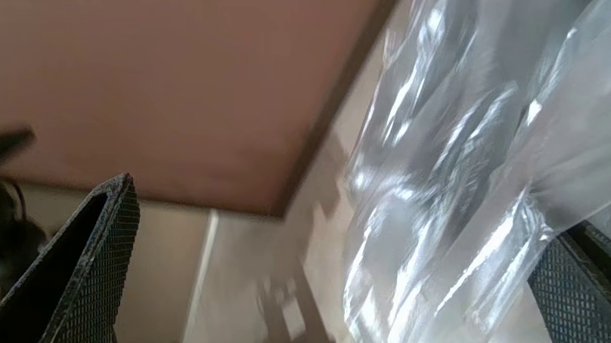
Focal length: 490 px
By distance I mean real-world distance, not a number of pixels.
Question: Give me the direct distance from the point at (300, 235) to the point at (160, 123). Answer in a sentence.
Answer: The point at (160, 123) lies at a distance from the point at (300, 235) of about 13.1 inches.

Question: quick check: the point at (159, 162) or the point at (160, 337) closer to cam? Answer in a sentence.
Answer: When the point at (159, 162) and the point at (160, 337) are compared by distance to the camera, the closer is the point at (159, 162).

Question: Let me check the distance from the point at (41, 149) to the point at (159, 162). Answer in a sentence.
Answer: The 3D distance between the point at (41, 149) and the point at (159, 162) comes to 7.3 inches.

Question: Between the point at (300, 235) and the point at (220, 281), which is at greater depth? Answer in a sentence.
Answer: When the point at (300, 235) and the point at (220, 281) are compared by camera distance, the farther is the point at (220, 281).

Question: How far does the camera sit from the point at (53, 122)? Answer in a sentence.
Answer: The scene depth at the point at (53, 122) is 28.8 inches.

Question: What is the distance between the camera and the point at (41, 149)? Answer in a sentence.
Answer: Along the camera's viewing axis, the point at (41, 149) is 29.6 inches out.

